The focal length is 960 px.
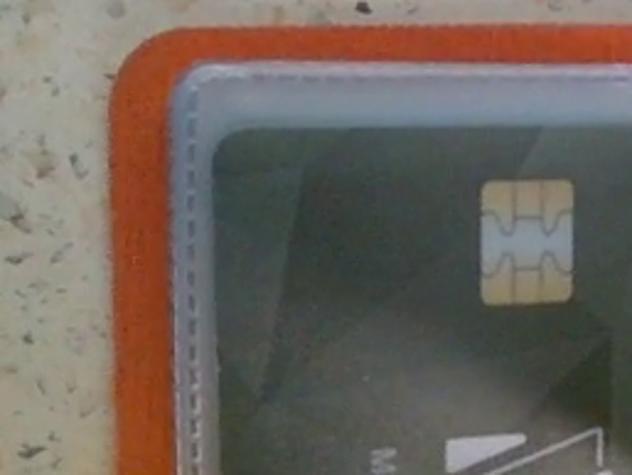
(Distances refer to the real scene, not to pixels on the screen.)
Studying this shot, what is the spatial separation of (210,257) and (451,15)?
0.108ft

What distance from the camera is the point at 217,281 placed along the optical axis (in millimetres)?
85

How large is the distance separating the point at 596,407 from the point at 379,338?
2.1 centimetres

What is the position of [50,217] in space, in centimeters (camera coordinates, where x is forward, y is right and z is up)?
(9.4, -2.5, 0.2)

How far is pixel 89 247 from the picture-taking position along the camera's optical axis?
9.4 cm

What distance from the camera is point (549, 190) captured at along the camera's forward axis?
0.08 m

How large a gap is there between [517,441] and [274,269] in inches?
1.07

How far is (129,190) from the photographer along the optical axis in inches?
3.66

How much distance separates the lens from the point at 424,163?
8.4 centimetres

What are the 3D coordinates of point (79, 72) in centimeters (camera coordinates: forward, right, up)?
(9.2, -2.2, 1.6)

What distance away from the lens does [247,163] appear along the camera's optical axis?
84 mm

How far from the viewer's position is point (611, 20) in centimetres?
9.3

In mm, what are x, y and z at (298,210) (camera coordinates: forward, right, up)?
(84, -1, 2)

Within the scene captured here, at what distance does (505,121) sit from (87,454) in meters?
0.05

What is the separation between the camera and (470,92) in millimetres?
86

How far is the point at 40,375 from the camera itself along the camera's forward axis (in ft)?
0.31

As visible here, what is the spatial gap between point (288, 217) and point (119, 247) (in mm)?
19
